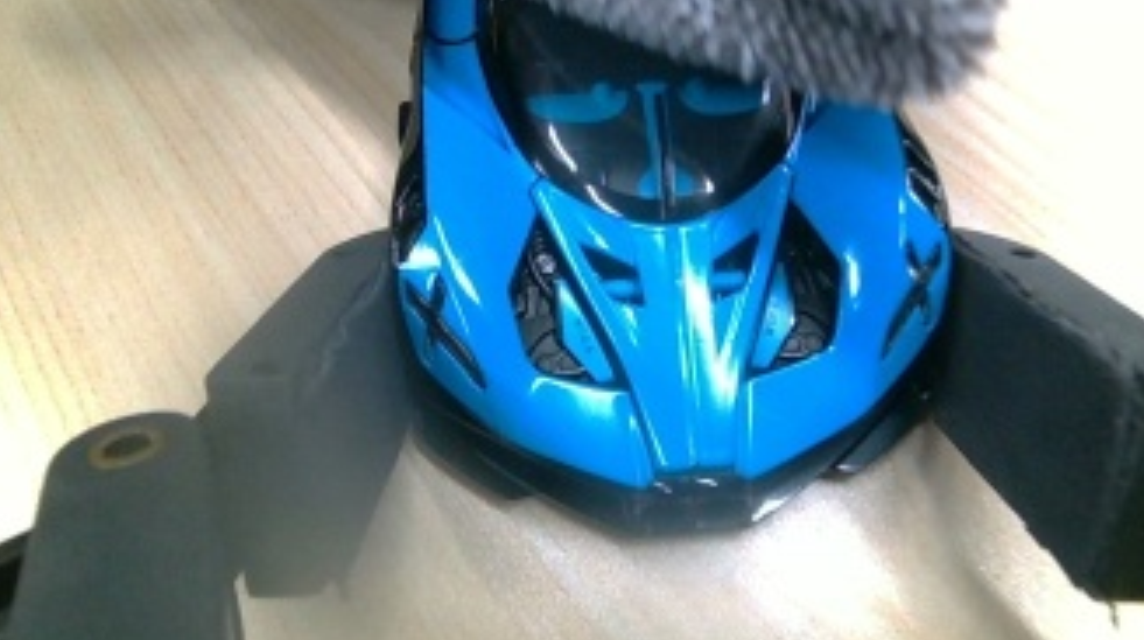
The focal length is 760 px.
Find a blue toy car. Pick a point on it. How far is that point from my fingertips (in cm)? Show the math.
Where the fingertips would meet: at (664, 278), depth ≈ 11.2 cm
Blue toy car: at (669, 225), depth ≈ 7.8 cm
Forward = object depth − fingertip depth = 7.8 − 11.2 = -3.4 cm
Right of the fingertips ≈ -0.2 cm
Down from the fingertips ≈ -0.7 cm
Distance = √(forward² + right² + down²) = √((-3.4)² + (-0.2)² + (-0.7)²) = 3.5 cm
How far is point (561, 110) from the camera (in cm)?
8.3
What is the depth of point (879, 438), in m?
0.087
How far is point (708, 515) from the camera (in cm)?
8.3
